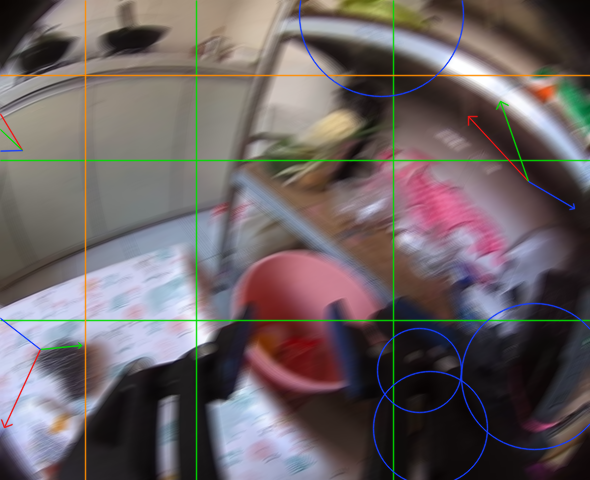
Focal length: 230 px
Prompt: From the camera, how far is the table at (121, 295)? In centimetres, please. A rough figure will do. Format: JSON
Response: {"answer_cm": 22}

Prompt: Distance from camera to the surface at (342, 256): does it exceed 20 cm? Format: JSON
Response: {"answer": true}

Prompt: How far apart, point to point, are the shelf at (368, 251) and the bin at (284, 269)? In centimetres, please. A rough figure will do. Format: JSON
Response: {"answer_cm": 15}

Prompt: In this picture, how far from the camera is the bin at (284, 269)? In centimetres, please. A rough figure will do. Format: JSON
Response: {"answer_cm": 38}

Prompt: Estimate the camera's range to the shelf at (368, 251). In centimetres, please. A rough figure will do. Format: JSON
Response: {"answer_cm": 39}

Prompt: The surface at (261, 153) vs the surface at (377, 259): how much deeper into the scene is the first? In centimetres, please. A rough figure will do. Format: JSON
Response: {"answer_cm": 10}

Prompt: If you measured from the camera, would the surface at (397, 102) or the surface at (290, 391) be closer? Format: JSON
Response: {"answer": "surface at (290, 391)"}

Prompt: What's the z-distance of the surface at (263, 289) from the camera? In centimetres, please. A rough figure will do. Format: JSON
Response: {"answer_cm": 36}

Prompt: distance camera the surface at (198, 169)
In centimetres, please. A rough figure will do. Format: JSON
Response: {"answer_cm": 94}

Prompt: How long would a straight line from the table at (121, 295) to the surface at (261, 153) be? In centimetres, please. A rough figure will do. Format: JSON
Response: {"answer_cm": 41}

